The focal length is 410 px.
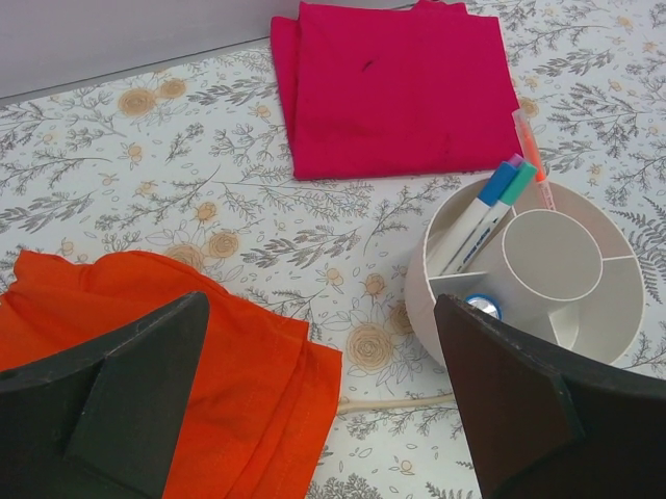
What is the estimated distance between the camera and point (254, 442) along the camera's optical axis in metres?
0.27

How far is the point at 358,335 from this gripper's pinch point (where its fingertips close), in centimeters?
20.5

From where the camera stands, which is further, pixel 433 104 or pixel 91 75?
pixel 91 75

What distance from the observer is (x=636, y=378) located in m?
0.07

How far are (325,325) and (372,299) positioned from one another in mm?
47

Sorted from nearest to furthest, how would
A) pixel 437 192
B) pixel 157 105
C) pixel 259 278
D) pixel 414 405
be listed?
1. pixel 414 405
2. pixel 259 278
3. pixel 437 192
4. pixel 157 105

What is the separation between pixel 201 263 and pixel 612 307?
1.072 feet

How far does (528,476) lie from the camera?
8.4 centimetres

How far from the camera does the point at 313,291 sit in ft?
1.18

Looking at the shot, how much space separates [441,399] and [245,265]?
20.1 cm

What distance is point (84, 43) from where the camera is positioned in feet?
1.44

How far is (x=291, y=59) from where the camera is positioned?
447mm

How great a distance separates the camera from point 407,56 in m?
0.45

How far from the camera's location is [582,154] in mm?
427

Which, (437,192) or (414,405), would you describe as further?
(437,192)

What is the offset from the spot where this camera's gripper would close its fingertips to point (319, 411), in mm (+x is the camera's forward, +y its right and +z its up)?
(144, -2, -96)

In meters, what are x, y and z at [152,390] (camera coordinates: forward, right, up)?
(0.104, -0.044, -0.035)

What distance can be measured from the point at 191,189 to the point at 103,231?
0.09 metres

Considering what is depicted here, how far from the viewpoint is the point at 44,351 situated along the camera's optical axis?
285 millimetres

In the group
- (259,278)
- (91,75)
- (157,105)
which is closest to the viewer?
(259,278)

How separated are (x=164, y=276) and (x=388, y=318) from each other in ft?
0.62

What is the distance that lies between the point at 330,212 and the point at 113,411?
318mm

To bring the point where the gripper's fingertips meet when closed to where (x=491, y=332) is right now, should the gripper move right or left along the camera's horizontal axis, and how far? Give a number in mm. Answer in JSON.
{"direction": "right", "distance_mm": 44}

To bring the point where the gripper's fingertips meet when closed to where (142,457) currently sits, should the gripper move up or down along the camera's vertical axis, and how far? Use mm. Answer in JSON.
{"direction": "down", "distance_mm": 32}

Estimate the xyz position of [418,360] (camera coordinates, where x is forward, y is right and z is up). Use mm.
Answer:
(338, 78, -89)

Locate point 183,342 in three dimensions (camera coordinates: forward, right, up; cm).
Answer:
(12.6, -4.4, -2.8)
